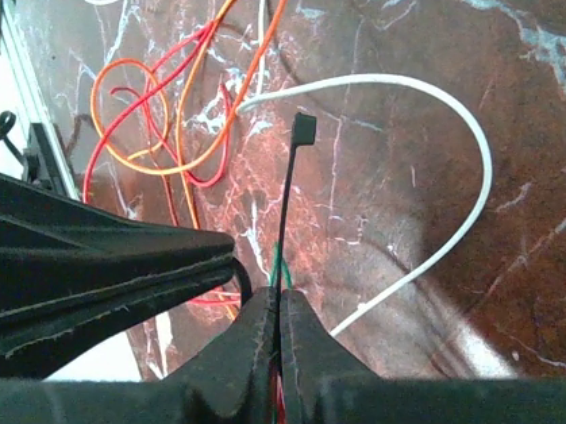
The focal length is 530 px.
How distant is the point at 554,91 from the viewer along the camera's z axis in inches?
4.84

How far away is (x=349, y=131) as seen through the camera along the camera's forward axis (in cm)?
17.8

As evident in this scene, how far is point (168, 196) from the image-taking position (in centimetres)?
29.5

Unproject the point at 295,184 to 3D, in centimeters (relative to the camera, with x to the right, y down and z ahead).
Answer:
(0.5, -1.0, 20.3)

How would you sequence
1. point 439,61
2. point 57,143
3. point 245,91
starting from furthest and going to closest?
point 57,143 → point 245,91 → point 439,61

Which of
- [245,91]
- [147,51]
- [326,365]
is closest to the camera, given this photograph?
[326,365]

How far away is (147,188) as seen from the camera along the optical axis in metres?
0.317

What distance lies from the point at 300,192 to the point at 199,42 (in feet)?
0.335

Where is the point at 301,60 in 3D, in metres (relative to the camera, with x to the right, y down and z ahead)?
(0.007, -0.055, 0.196)

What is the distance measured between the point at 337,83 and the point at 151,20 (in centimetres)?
15.9

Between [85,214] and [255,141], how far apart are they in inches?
3.65

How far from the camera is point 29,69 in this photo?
538mm

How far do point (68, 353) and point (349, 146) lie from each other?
10.8 cm

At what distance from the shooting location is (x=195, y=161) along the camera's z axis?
0.260 metres

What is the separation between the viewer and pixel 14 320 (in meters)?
0.105

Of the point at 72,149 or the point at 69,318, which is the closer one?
the point at 69,318

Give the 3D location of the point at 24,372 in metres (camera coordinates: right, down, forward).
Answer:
(-0.053, 0.033, 0.107)

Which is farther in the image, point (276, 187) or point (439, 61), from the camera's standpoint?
point (276, 187)

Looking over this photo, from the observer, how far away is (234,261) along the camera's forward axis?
14.8 cm

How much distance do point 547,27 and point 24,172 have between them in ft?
1.590

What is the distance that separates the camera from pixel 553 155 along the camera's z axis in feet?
0.406

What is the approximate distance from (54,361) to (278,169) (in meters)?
0.119
